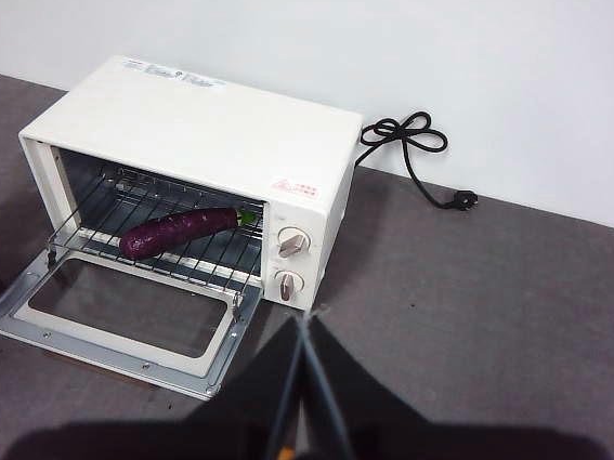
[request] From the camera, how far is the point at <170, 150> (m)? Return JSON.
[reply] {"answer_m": 0.554}
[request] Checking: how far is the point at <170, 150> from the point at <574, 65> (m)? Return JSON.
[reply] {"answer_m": 0.577}
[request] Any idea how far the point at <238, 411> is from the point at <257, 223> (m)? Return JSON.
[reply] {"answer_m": 0.610}
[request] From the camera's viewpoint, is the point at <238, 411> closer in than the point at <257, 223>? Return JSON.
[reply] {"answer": true}
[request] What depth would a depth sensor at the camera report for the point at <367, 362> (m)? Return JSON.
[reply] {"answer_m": 0.621}
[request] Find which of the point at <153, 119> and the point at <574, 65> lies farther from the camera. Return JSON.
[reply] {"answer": "point at <574, 65>"}
